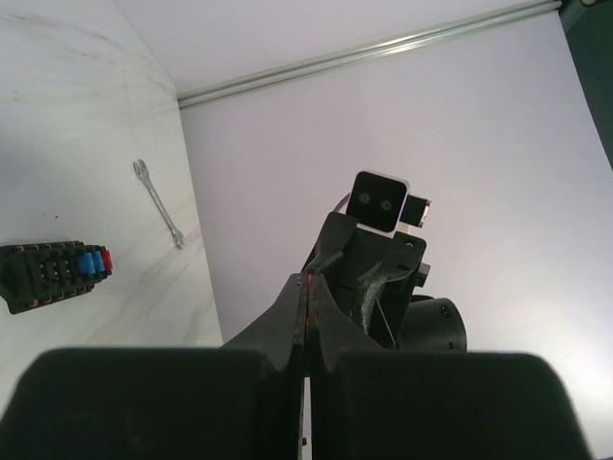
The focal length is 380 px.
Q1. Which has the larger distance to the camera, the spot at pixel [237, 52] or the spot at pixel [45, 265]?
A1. The spot at pixel [237, 52].

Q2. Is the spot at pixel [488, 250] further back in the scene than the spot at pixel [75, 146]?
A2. Yep.

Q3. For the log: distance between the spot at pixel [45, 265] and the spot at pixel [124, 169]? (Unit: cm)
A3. 26.4 cm.

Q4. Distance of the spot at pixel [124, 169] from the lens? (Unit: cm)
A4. 52.8 cm.

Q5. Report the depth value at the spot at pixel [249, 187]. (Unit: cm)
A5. 87.1 cm.

